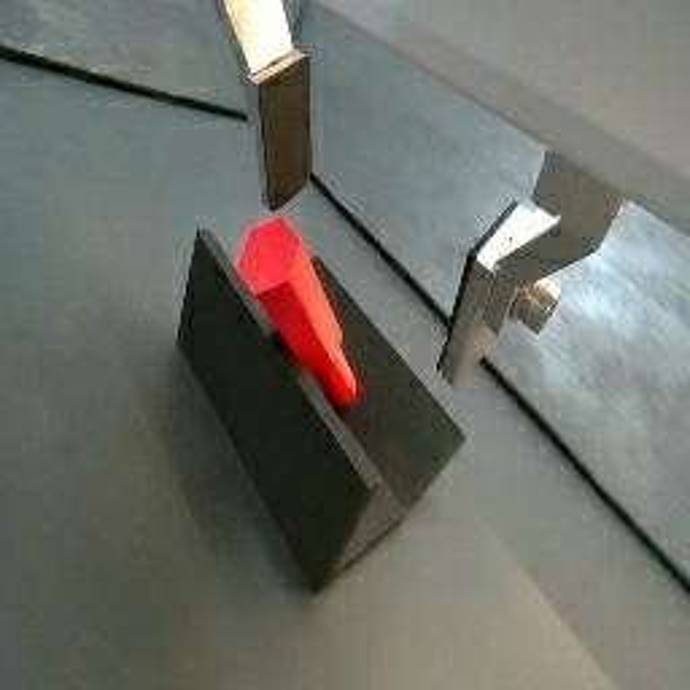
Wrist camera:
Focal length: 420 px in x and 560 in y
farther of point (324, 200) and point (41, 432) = point (324, 200)
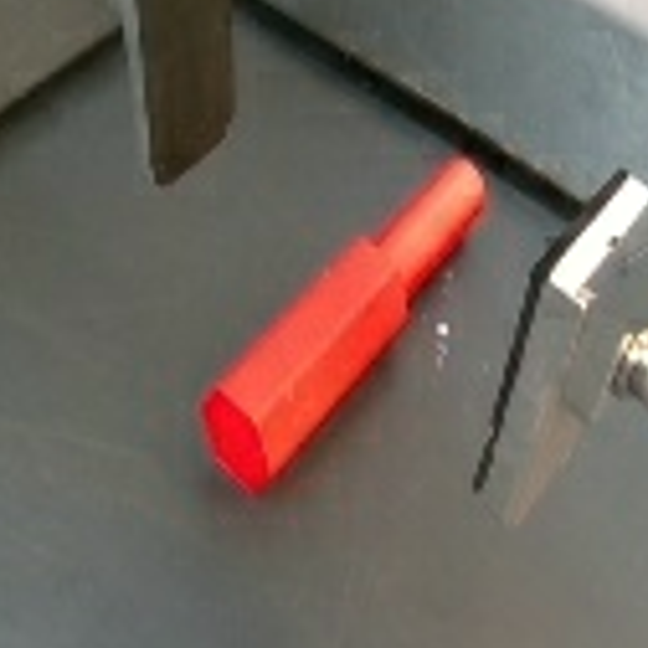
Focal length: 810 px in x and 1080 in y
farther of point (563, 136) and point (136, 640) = point (563, 136)
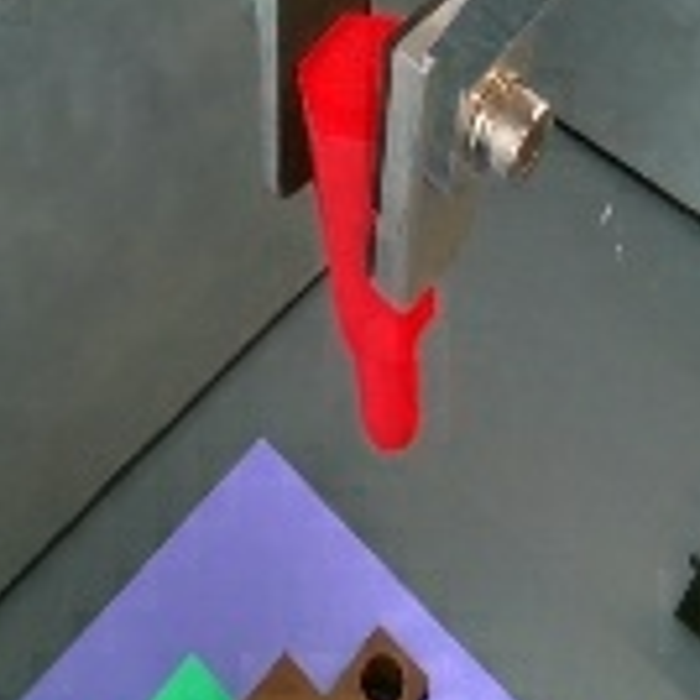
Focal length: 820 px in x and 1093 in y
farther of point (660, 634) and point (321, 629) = point (660, 634)
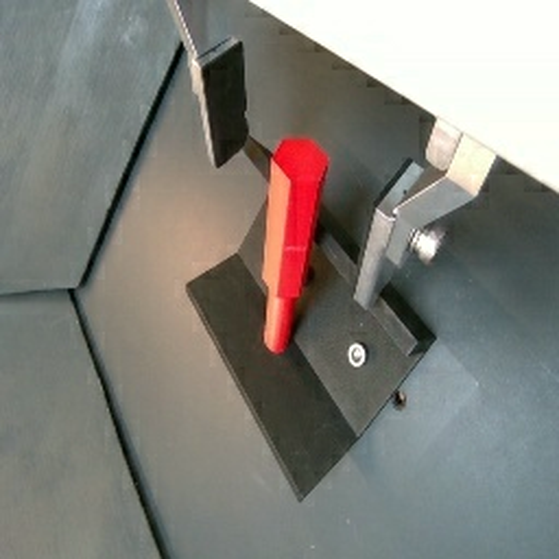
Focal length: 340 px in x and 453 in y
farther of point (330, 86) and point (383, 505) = point (330, 86)
